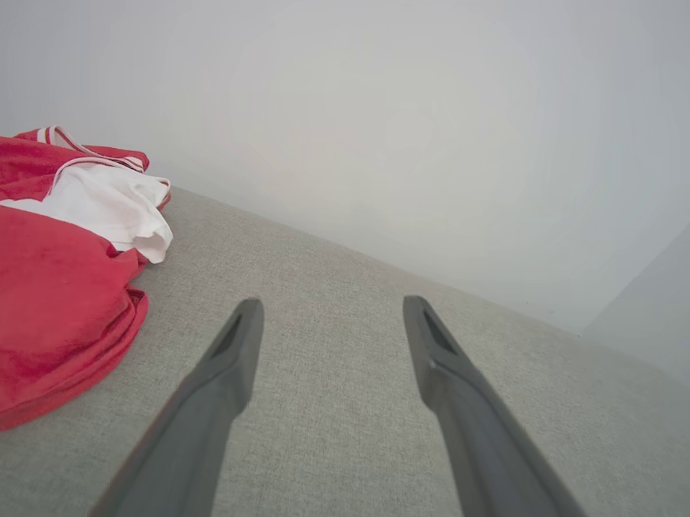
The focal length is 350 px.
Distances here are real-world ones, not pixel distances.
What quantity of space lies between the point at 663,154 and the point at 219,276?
727 millimetres

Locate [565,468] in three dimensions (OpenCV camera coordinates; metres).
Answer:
(0.179, 0.171, 0.286)

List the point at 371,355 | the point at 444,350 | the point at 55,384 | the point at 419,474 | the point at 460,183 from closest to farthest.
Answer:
the point at 444,350 < the point at 55,384 < the point at 419,474 < the point at 371,355 < the point at 460,183

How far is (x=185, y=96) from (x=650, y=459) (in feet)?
2.299

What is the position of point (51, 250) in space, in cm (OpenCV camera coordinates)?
(-18.2, -0.5, 21.0)

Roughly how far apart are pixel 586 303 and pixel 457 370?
0.825 meters

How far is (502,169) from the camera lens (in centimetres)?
58.0

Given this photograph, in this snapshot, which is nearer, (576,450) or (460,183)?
(576,450)

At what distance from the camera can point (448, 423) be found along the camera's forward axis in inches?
2.88

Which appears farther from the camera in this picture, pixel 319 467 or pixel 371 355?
pixel 371 355

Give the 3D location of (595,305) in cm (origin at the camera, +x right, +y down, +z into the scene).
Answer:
(52.9, 9.9, 74.5)

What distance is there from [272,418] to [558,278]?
2.206ft

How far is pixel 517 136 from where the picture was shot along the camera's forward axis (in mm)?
553

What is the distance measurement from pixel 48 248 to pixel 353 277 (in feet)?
0.871

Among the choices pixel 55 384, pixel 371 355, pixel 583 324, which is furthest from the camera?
pixel 583 324

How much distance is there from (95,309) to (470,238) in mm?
582

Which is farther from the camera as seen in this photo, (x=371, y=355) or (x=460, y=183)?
(x=460, y=183)

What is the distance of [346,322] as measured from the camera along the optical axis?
0.324 meters

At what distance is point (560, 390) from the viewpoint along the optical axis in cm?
36.5

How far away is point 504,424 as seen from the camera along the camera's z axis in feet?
0.212

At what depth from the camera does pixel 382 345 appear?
0.317 metres

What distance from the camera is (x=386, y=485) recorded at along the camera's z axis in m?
0.224

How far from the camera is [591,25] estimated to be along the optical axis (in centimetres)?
47.6
